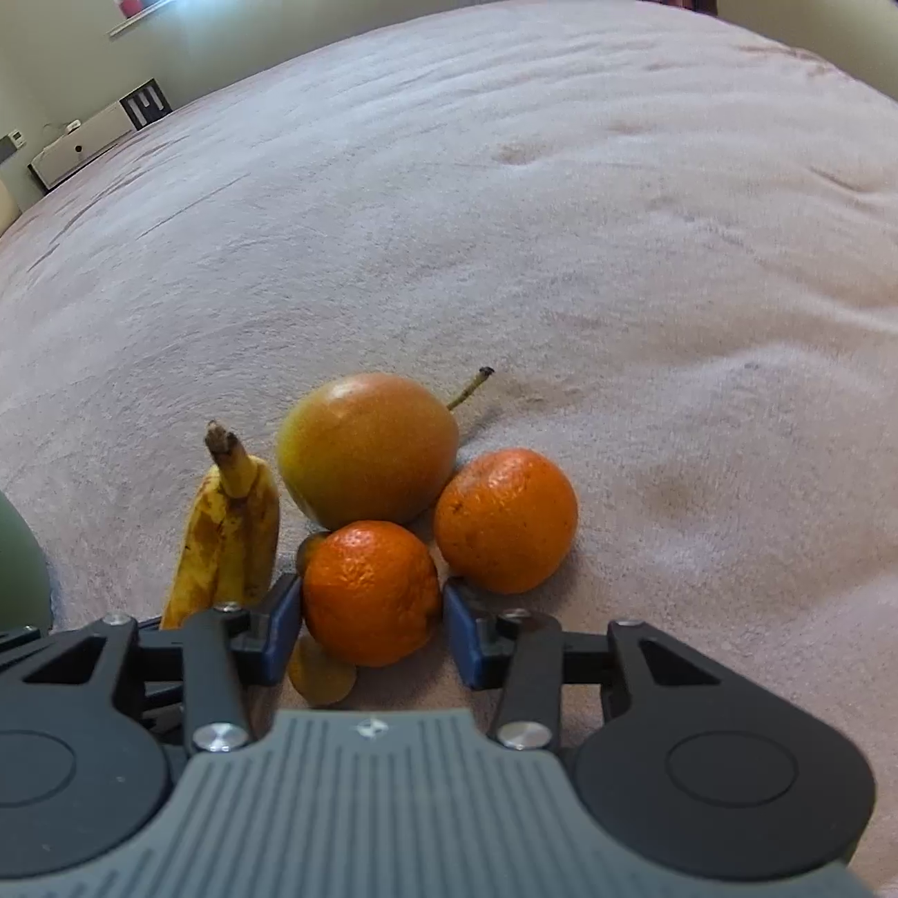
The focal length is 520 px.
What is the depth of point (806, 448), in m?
0.150
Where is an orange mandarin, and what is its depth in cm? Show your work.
Location: (371, 590)
Edges: (365, 521), (378, 668)
Size in pixels = sqrt((378 - 365)^2 + (668 - 521)^2) = 148 px
Real size ≈ 4.1 cm
Depth = focal length * real size / size in pixels = 520 * 4.1 / 148 = 14.4 cm
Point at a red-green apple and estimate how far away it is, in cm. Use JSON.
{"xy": [364, 455], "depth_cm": 17.4}
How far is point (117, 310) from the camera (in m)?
0.422
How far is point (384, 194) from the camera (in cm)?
35.8
